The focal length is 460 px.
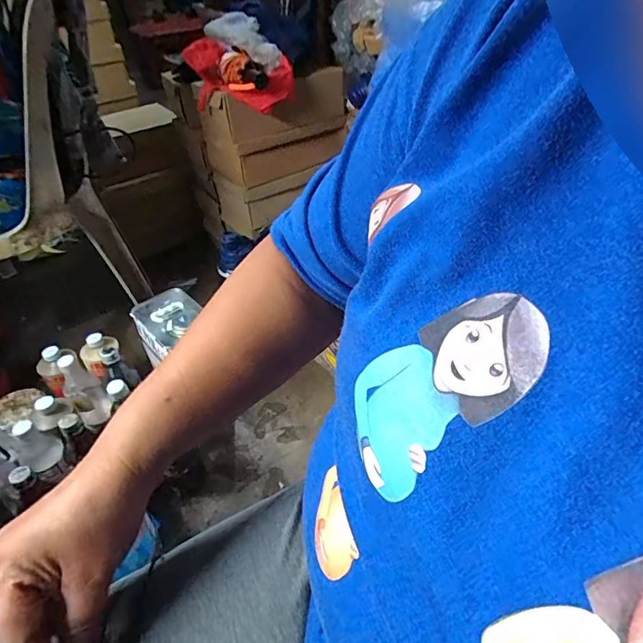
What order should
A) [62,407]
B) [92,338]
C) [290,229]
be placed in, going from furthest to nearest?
[92,338] > [62,407] > [290,229]

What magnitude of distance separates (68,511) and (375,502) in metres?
0.187

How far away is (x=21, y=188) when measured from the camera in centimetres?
76.6

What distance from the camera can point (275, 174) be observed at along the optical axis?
1082 millimetres

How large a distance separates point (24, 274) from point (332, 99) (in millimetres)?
961

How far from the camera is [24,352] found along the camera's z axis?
1178mm

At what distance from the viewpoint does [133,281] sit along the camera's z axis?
1132 mm

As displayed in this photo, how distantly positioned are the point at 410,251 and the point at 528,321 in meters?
0.056

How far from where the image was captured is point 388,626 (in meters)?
0.176

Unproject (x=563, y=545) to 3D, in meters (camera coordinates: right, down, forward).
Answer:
(0.067, 0.062, 0.127)

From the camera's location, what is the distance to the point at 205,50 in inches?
38.42

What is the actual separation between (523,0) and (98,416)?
948mm

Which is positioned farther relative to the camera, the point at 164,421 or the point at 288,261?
the point at 288,261

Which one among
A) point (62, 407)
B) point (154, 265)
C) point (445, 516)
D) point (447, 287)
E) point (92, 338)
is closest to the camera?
point (445, 516)

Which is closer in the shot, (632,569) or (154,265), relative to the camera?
(632,569)

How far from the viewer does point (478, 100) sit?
0.182 metres

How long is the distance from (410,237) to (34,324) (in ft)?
4.094

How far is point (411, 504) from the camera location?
162 mm

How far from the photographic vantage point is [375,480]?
17.9cm

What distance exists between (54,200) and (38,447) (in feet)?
1.437

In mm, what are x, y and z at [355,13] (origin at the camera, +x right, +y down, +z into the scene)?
(76, -685, 1013)

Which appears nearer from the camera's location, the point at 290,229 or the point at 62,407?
the point at 290,229

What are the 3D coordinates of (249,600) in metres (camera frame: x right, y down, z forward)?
(-0.046, 0.179, 0.292)
